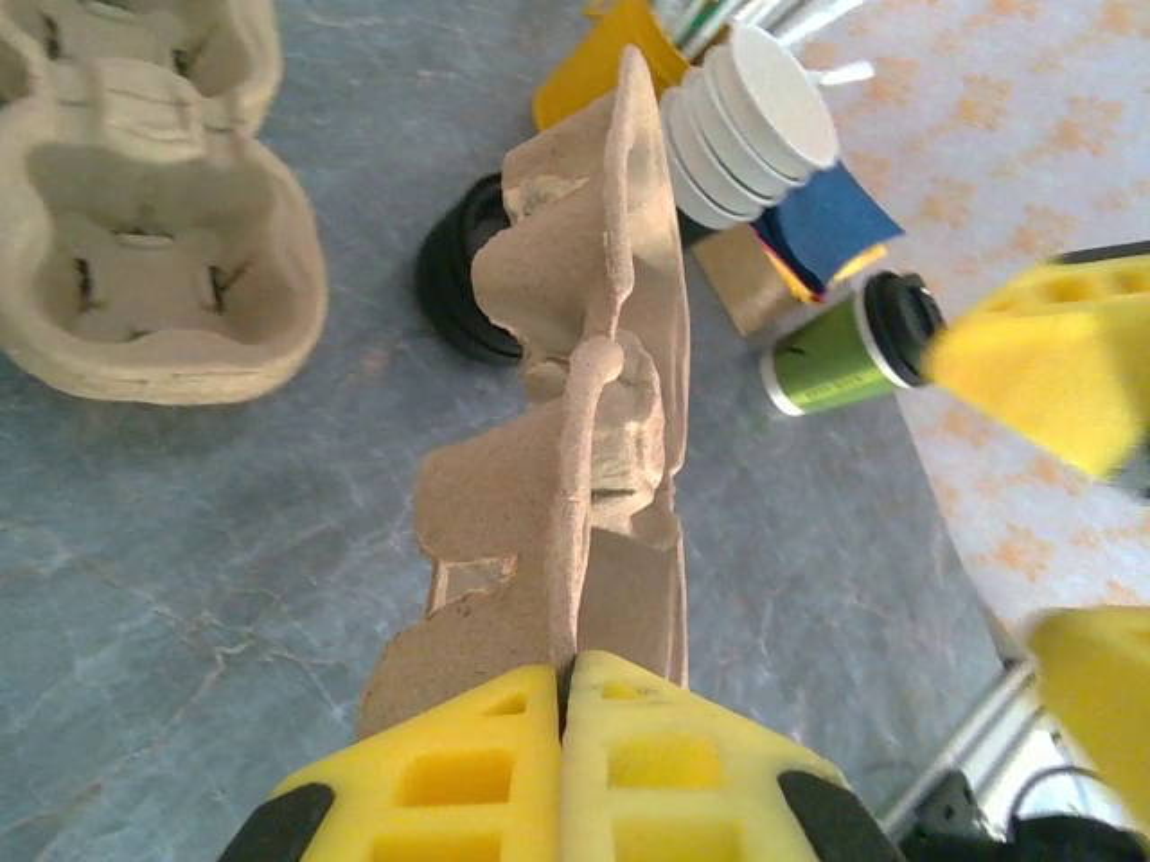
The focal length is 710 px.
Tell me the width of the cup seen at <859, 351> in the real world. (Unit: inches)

That'd be about 2.9in.

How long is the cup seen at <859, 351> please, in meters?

0.133m or so.

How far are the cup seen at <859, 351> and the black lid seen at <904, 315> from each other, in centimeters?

The distance is about 3.7cm.

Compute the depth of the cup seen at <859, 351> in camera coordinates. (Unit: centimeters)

Somewhere near 49.5cm.

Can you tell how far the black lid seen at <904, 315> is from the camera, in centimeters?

48.3cm from the camera.

